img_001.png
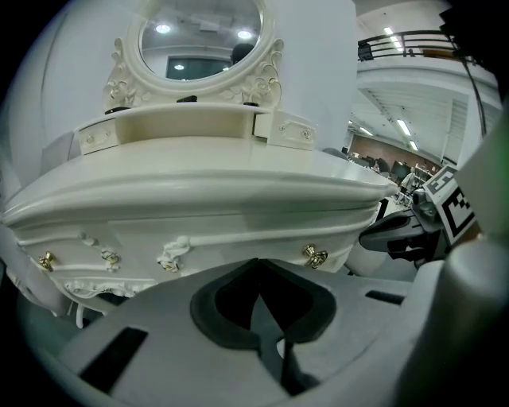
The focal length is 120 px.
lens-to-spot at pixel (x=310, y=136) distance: 264 millimeters
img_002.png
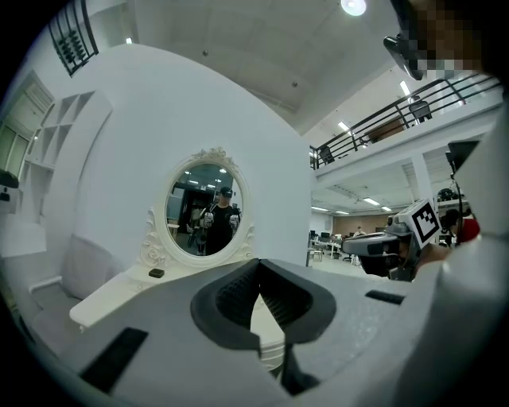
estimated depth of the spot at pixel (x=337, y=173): 2578 millimeters
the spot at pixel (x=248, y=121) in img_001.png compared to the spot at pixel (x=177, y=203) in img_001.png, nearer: The spot at pixel (x=177, y=203) in img_001.png
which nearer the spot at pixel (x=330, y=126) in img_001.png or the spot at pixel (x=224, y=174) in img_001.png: The spot at pixel (x=224, y=174) in img_001.png
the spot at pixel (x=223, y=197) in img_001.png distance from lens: 66 millimeters
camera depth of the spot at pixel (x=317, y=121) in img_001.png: 483 millimeters
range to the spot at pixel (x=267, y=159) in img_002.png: 885 millimeters
